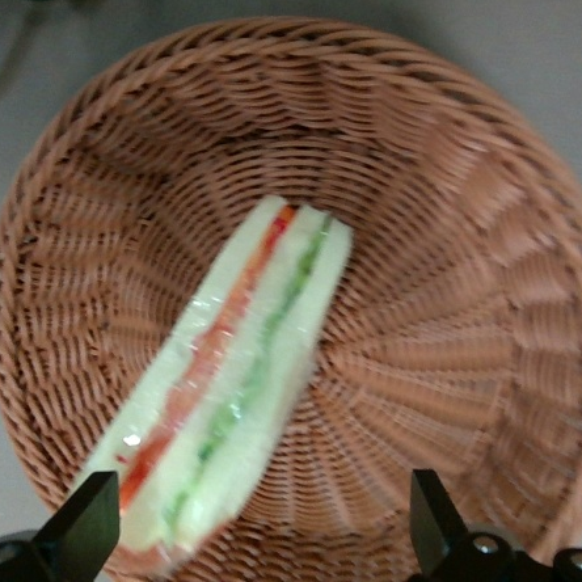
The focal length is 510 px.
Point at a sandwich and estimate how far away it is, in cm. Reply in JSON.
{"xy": [237, 372], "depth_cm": 19.5}
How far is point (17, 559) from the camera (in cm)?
9.8
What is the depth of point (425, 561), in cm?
12.6
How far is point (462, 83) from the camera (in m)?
0.192
